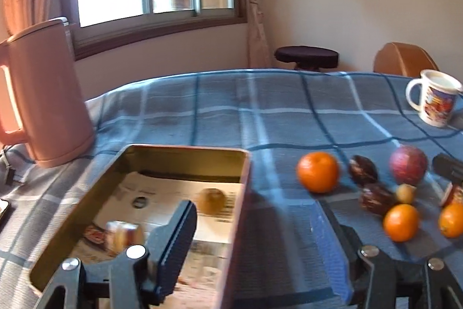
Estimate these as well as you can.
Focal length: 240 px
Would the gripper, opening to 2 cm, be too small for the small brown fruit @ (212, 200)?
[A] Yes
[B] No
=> A
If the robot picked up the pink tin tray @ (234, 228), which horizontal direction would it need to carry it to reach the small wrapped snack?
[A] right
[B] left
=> B
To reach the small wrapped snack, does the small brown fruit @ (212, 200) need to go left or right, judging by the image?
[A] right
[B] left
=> B
